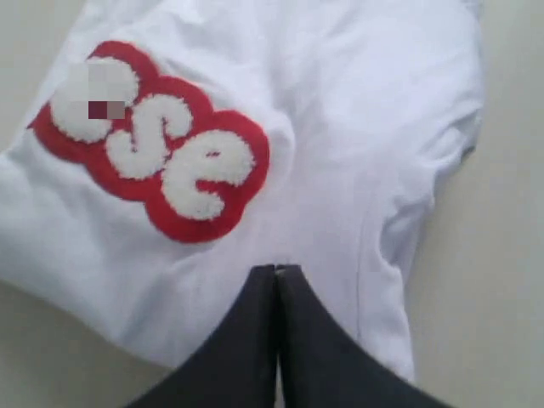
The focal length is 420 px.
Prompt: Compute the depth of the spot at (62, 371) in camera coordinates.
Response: That's 21.1 cm.

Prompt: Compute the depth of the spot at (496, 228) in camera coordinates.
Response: That's 25.5 cm.

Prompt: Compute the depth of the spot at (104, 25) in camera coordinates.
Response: That's 28.1 cm.

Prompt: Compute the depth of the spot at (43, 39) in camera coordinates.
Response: That's 28.2 cm.

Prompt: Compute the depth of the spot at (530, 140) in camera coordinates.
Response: That's 27.5 cm.

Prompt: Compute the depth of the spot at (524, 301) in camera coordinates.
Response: That's 24.2 cm.

